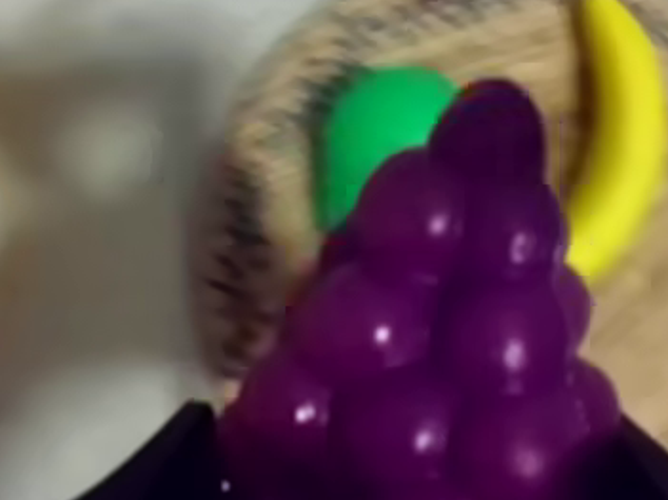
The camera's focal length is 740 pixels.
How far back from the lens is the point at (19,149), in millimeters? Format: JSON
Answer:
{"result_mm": 347}
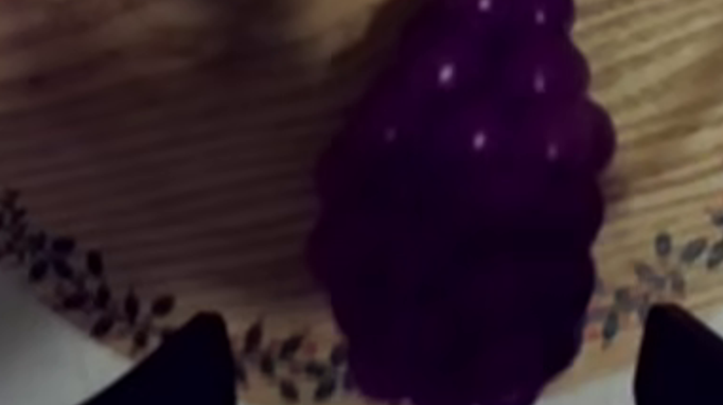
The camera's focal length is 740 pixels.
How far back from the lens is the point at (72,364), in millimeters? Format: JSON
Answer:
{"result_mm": 246}
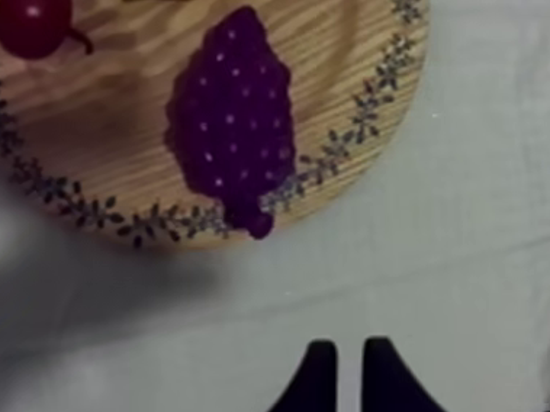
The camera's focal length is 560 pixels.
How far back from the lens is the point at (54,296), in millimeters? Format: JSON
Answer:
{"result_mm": 357}
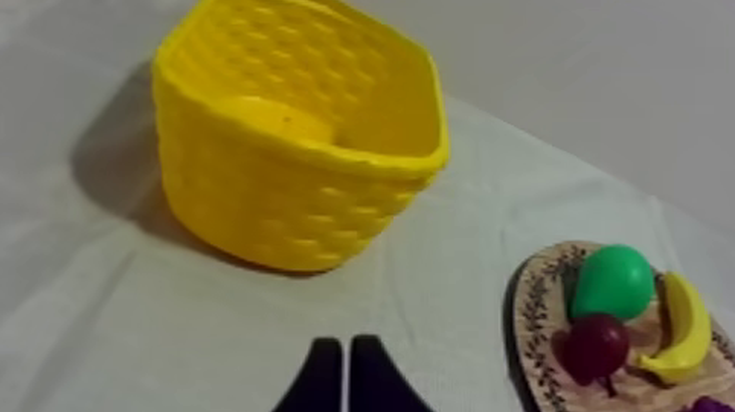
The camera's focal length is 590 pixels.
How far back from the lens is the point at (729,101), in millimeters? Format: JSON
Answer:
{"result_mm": 669}
